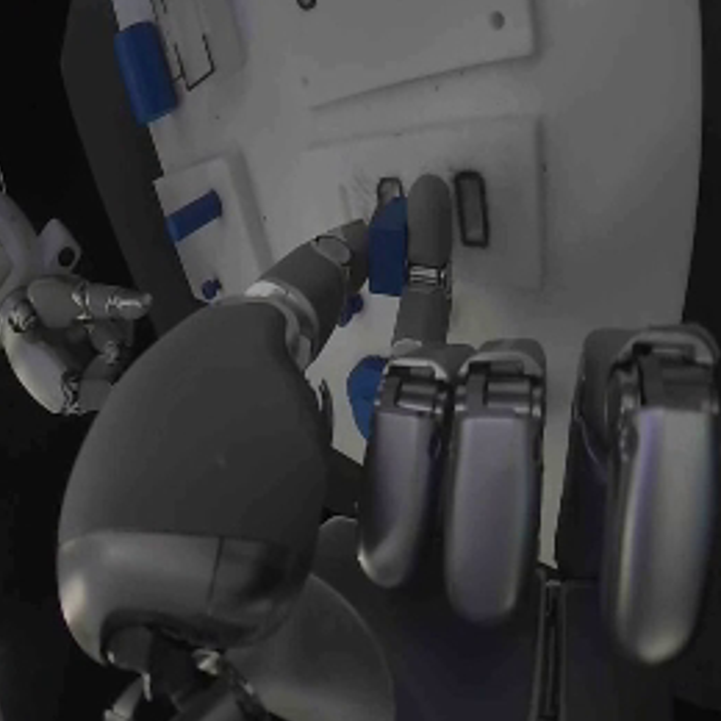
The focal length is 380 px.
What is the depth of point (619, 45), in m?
0.075
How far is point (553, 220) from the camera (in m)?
0.110
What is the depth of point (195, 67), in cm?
17.6
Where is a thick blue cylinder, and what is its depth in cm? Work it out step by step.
Position in the image: (140, 54)
Opposite edges: (131, 25), (160, 118)
Size in pixels = √((160 − 131)² + (118 − 25)²) = 97 px
Actual size ≈ 5.5 cm
Distance = focal length × actual size ÷ size in pixels = 380 × 5.5 ÷ 97 = 21.5 cm
